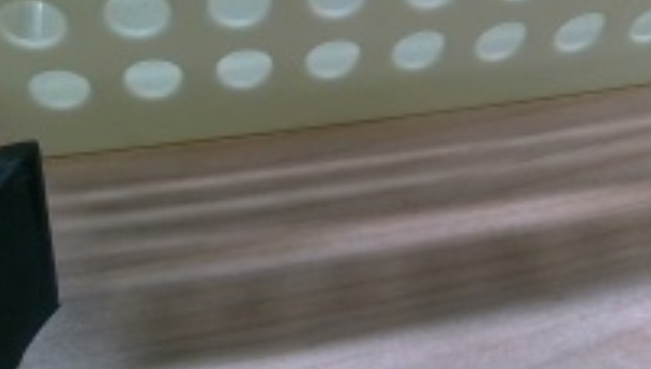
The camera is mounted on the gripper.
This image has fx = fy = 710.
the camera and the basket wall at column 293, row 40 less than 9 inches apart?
Yes

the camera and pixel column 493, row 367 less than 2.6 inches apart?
No

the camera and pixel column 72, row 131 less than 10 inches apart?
Yes

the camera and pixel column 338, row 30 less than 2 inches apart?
No

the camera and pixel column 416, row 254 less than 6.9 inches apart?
Yes

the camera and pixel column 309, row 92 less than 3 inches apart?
No

